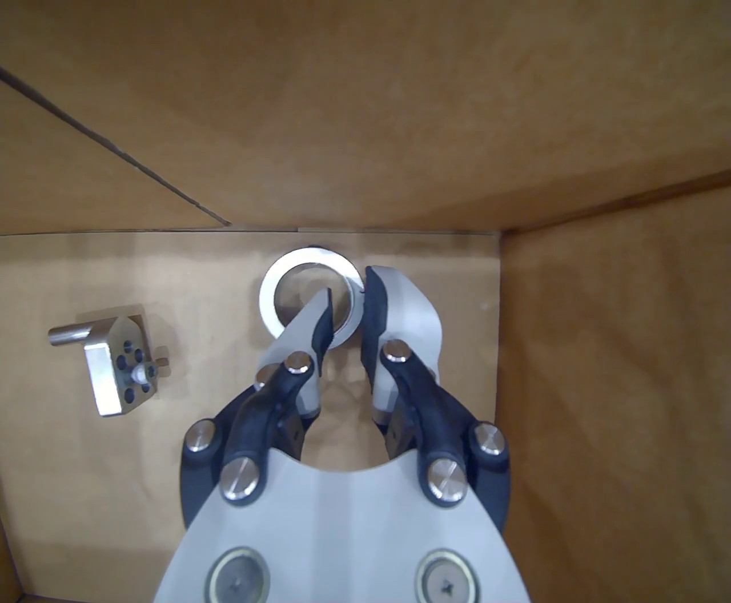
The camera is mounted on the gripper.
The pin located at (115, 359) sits 11.2 cm from the camera.
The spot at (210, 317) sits 13.8 cm from the camera.
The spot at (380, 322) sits 9.6 cm from the camera.
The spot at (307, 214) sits 11.4 cm from the camera.
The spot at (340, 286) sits 14.2 cm from the camera.
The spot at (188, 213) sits 10.8 cm from the camera.
